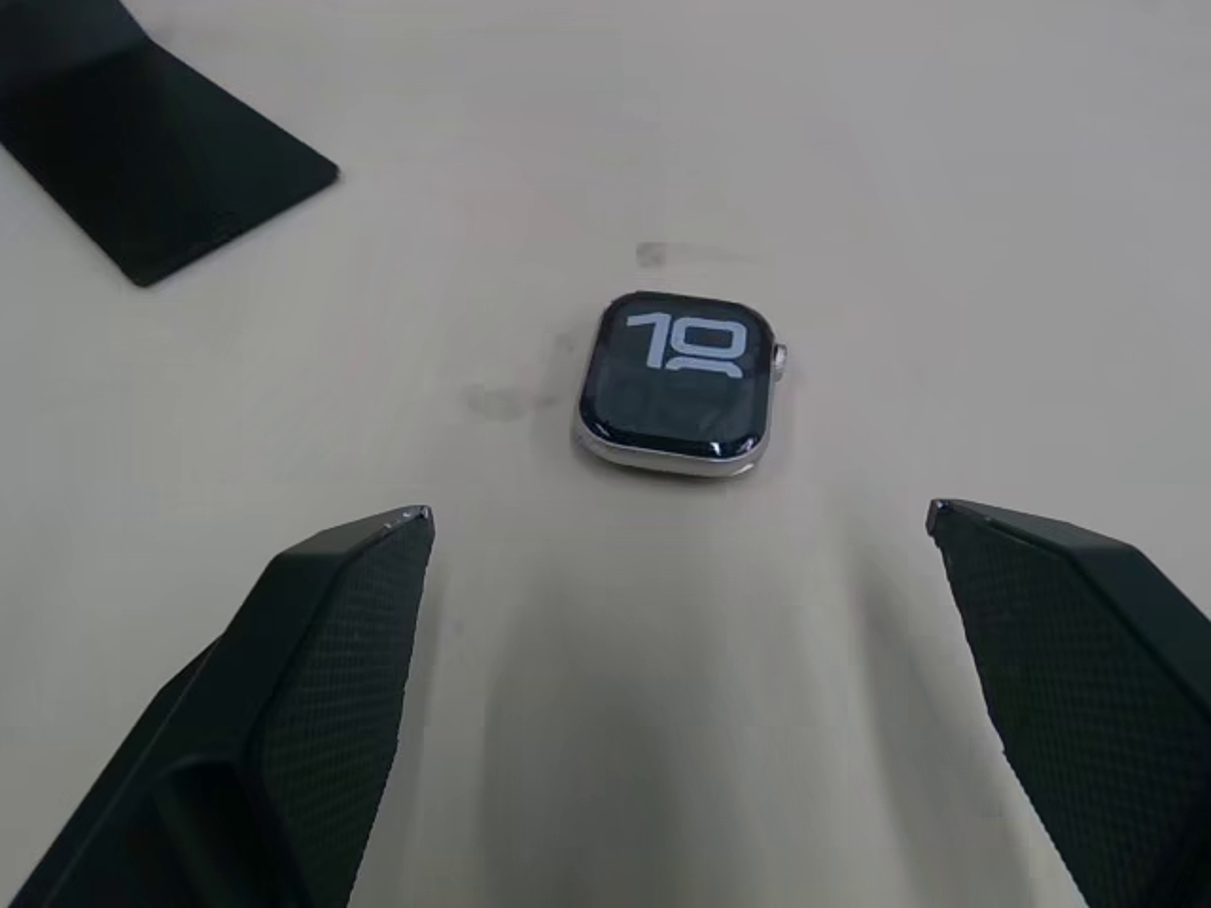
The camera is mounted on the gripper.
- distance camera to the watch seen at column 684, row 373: 5 inches
